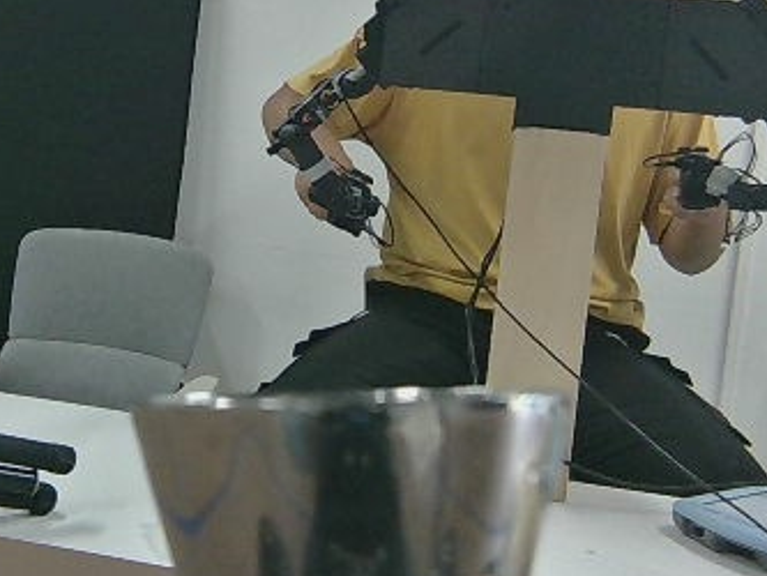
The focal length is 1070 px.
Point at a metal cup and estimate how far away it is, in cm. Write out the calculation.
Pixel: (353, 531)
Edge pixels: (176, 569), (528, 569)
Size in pixels = 528 - 176 = 352 px
True size ≈ 7.5 cm
Depth = focal length * true size / size in pixels = 1070 * 7.5 / 352 = 22.8 cm
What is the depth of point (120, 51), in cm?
242.3
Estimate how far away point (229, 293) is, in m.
2.508
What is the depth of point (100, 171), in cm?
243.0
